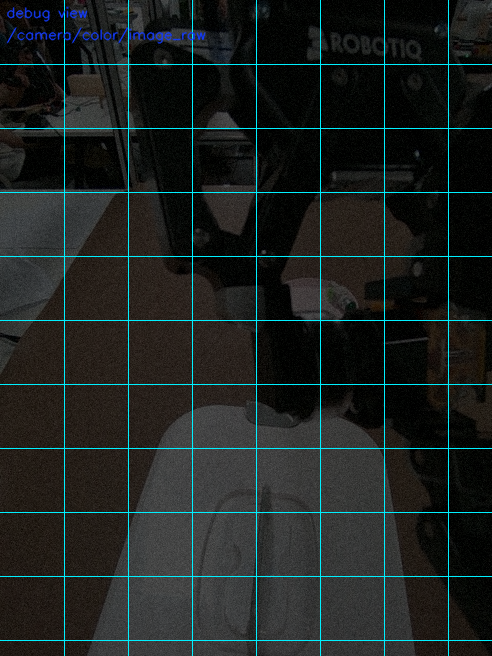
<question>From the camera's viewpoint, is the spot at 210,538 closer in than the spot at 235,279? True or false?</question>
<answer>false</answer>
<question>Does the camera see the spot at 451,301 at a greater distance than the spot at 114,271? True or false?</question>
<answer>false</answer>
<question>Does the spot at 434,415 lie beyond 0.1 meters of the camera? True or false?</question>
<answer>true</answer>
